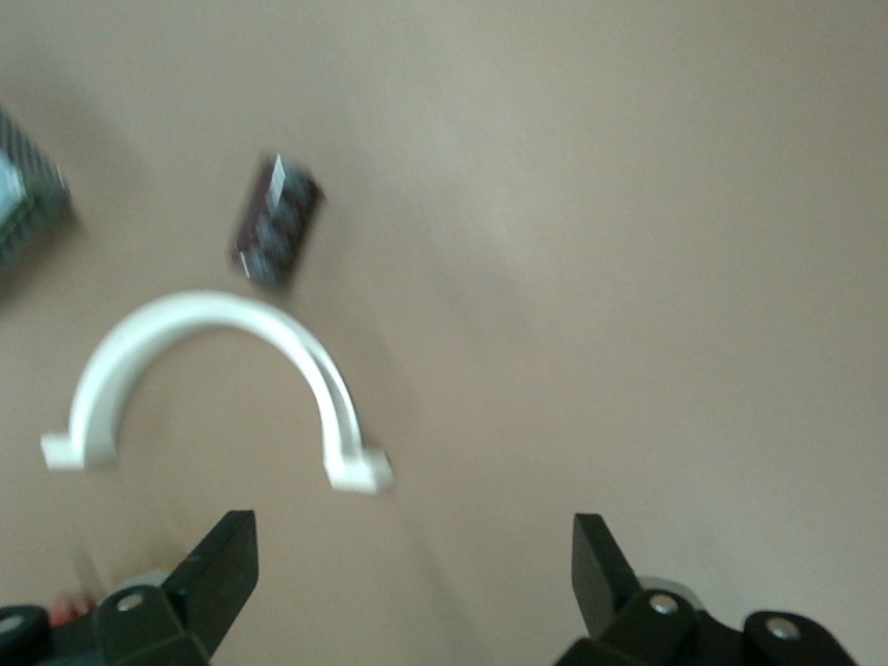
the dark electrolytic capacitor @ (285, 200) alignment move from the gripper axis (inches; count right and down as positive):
[-3.0, -4.9]
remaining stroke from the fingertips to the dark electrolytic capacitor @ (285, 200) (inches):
5.1
